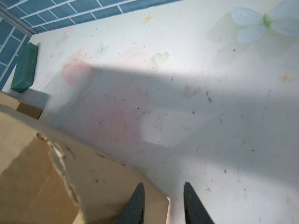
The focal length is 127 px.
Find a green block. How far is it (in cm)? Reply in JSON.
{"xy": [24, 67], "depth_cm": 44.6}
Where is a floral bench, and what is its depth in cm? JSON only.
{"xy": [232, 116], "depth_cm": 18.9}
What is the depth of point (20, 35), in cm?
61.2
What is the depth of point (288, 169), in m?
0.150
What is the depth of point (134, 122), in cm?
24.6
